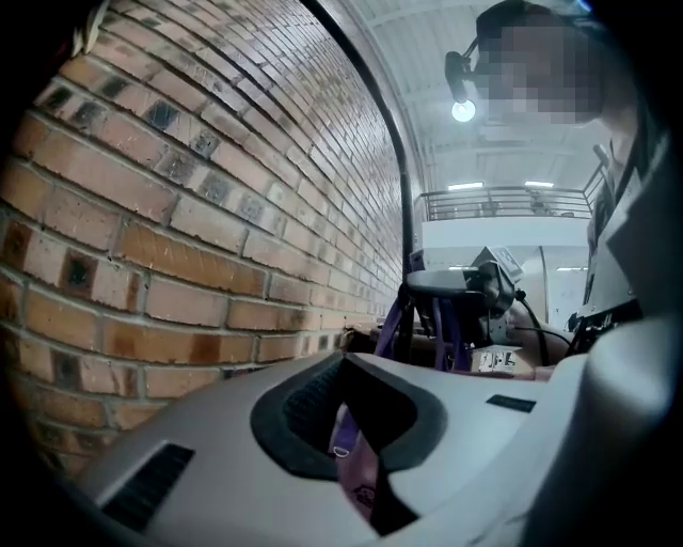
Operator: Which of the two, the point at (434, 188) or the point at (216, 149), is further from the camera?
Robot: The point at (434, 188).
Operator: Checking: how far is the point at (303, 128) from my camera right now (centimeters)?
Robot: 34.3 cm.
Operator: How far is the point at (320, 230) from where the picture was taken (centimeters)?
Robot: 42.3 cm.
